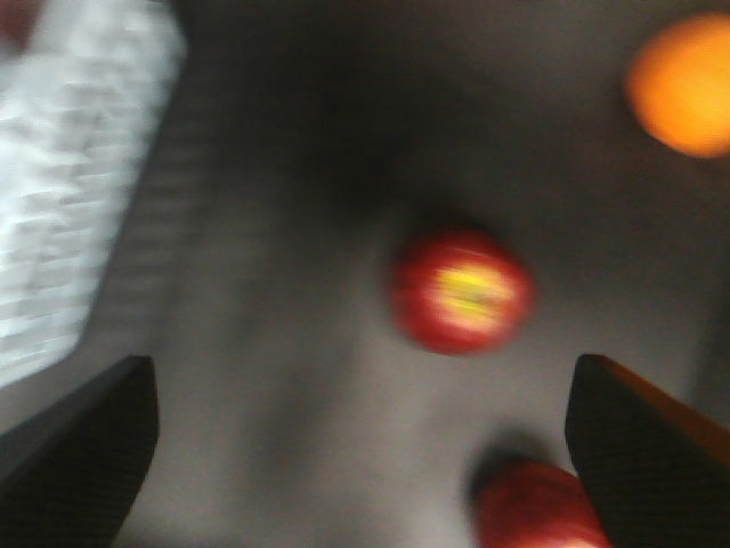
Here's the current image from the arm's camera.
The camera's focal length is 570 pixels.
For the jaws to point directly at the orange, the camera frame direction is up.
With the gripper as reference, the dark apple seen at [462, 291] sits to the right.
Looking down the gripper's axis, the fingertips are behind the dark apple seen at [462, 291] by 172 millimetres.
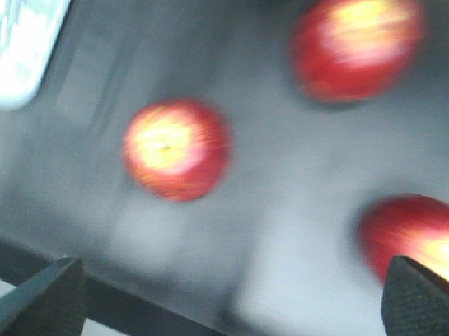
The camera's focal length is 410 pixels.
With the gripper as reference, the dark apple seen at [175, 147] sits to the left.
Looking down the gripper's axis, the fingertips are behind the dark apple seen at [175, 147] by 147 millimetres.
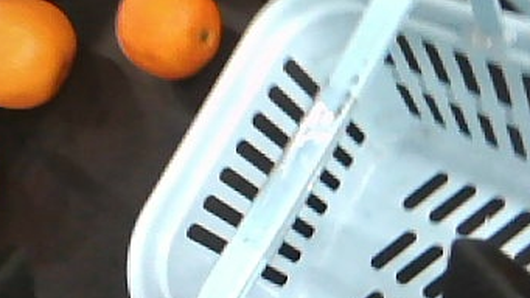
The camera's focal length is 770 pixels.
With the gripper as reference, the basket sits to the right.
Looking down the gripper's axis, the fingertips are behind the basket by 324 millimetres.
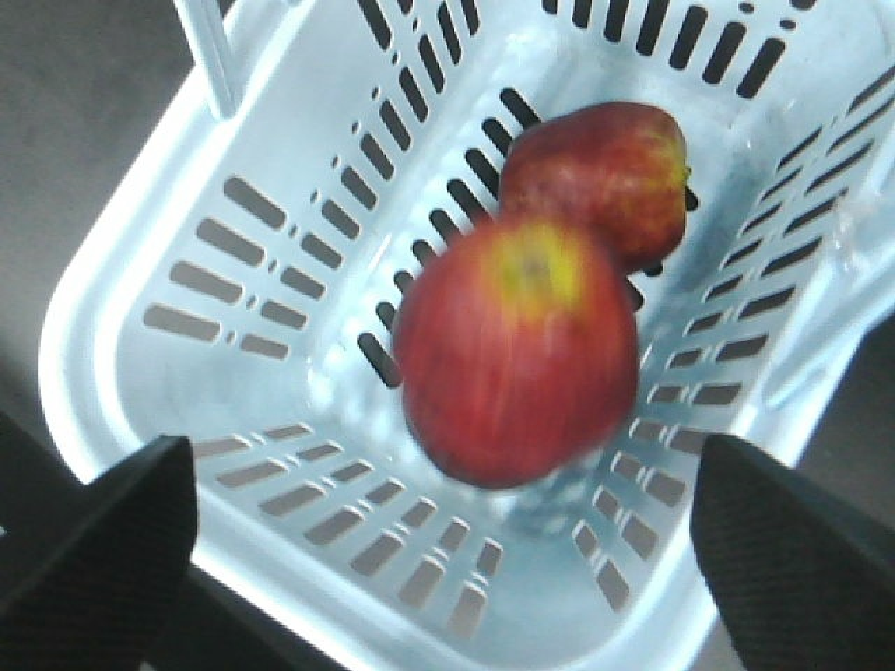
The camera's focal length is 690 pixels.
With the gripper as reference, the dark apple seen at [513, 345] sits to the right.
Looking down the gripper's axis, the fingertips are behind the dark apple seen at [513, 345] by 82 millimetres.
